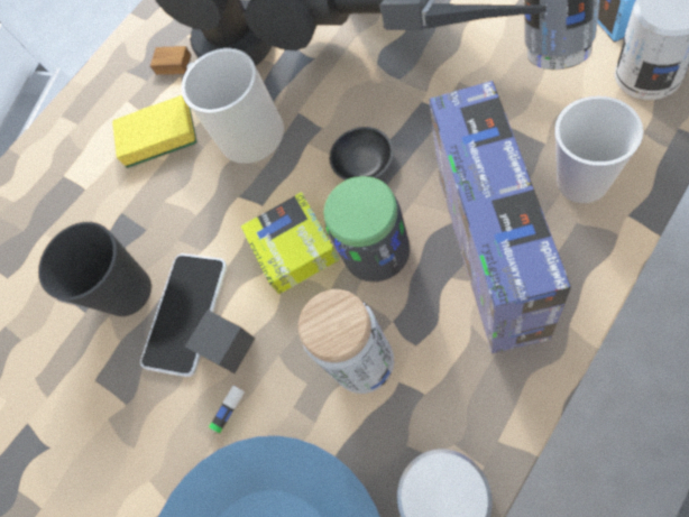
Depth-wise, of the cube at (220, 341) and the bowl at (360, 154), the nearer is the cube.
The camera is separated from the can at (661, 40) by 23.8 inches.
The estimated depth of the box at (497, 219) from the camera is 19.8 inches.
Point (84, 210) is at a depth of 31.5 inches.
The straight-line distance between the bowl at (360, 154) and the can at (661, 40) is 13.5 inches.
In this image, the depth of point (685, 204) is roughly 57.9 inches.
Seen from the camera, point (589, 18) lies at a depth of 23.6 inches.
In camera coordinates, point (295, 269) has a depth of 26.1 inches.
